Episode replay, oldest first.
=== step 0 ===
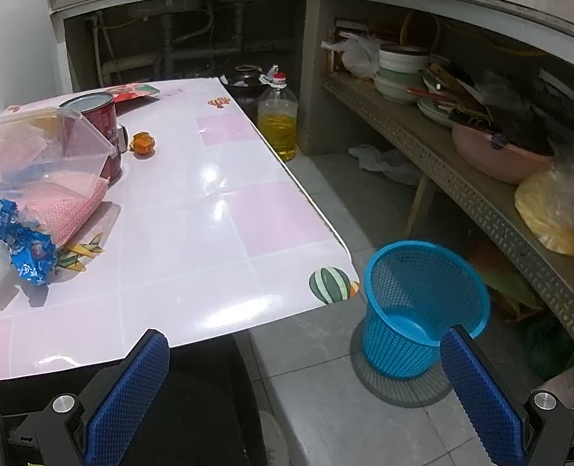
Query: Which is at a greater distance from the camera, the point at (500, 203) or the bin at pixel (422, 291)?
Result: The bin at pixel (422, 291).
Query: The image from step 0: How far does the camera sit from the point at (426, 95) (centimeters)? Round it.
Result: About 61 cm.
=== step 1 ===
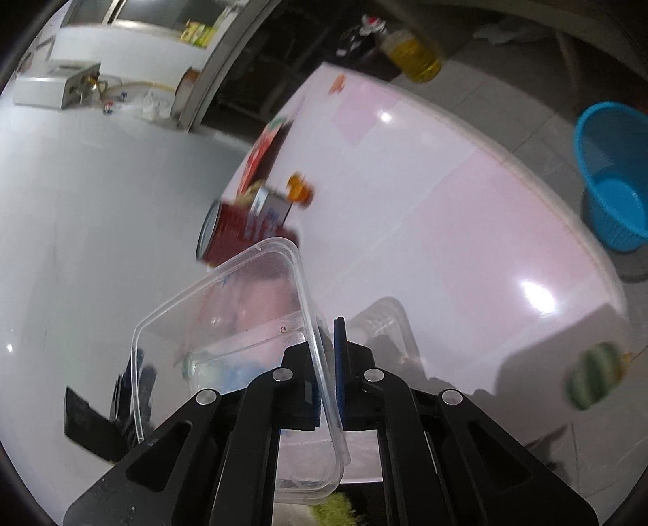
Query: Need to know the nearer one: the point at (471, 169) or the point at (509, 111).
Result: The point at (471, 169).
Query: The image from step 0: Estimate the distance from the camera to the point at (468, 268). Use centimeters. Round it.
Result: About 61 cm.
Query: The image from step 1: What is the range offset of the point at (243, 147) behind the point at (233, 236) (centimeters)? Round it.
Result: About 93 cm.
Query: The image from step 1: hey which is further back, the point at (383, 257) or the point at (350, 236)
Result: The point at (350, 236).
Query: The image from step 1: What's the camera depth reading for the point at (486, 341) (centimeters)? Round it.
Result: About 8 cm.
